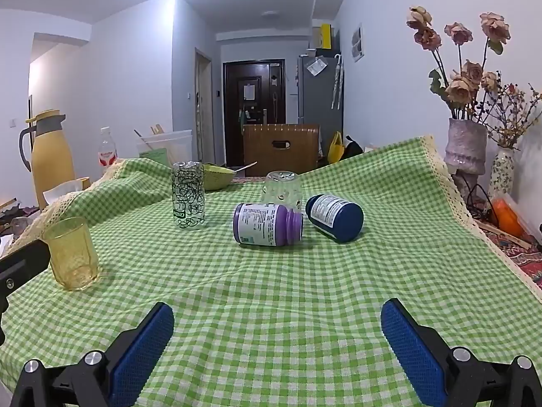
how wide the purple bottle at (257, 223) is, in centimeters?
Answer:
6.0 cm
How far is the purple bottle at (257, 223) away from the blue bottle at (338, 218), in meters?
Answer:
0.120 m
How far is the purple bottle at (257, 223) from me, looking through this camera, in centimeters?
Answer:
36.4 cm
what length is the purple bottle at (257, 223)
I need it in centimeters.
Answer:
10.0 cm
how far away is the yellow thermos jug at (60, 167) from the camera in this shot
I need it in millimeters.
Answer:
485 mm
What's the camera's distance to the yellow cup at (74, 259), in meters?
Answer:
0.258 m
